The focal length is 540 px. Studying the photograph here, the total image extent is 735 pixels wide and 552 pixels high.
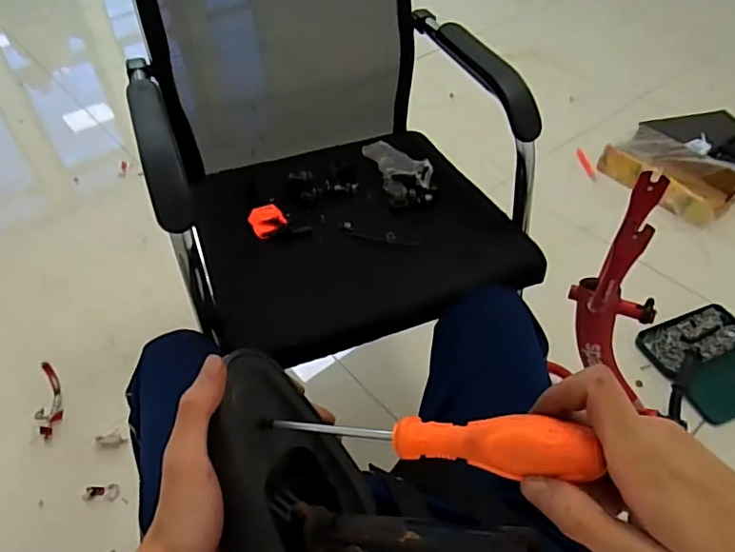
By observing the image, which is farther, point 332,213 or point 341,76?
point 341,76

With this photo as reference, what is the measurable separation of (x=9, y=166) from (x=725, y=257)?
2614 millimetres

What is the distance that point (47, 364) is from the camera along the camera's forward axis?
3.892 ft

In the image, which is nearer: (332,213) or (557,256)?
(332,213)

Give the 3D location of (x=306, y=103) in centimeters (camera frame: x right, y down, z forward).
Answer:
(-16.8, -47.1, 148.1)

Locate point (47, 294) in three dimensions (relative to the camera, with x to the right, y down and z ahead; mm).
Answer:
(-797, 46, 1350)

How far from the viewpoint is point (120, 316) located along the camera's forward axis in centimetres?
127.9

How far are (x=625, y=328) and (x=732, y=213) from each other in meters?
0.558

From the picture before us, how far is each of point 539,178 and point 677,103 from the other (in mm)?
654

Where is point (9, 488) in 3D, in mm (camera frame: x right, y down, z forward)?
(-670, 399, 1017)

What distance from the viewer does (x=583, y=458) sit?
0.250 metres

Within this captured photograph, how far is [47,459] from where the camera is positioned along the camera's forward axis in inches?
41.65

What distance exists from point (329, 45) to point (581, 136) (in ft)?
3.177

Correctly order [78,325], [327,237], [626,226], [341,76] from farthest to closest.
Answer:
1. [341,76]
2. [78,325]
3. [327,237]
4. [626,226]

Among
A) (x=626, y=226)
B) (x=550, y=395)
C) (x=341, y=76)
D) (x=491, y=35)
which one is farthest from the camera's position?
(x=491, y=35)

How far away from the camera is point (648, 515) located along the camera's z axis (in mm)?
229

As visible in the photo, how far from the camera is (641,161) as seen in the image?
1.527 meters

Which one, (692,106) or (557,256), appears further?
(692,106)

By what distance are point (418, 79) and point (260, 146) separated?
636mm

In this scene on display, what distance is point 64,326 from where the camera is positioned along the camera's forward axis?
1258 millimetres

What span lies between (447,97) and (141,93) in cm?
138.9

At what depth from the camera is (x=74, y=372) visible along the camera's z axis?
1.182 m

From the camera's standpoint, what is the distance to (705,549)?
0.725 feet
